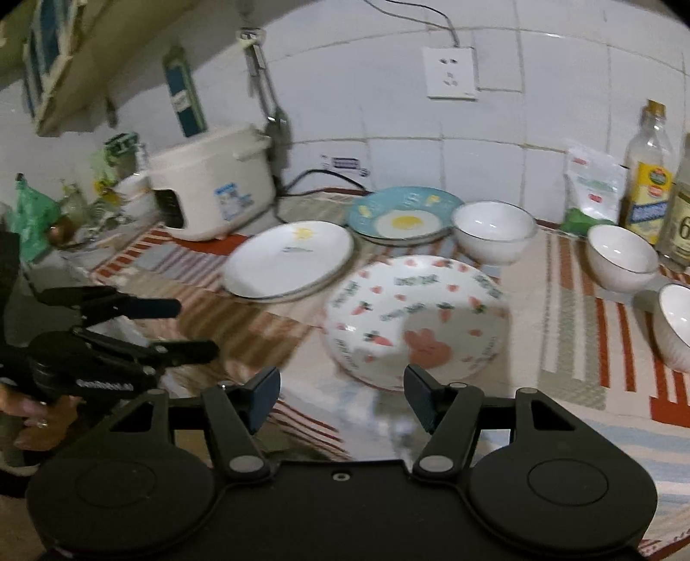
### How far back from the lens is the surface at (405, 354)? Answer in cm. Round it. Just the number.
32

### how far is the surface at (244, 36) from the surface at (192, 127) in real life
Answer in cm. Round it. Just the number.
34

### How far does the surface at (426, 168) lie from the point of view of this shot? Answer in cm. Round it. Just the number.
56

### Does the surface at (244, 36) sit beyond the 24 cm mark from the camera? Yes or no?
Yes

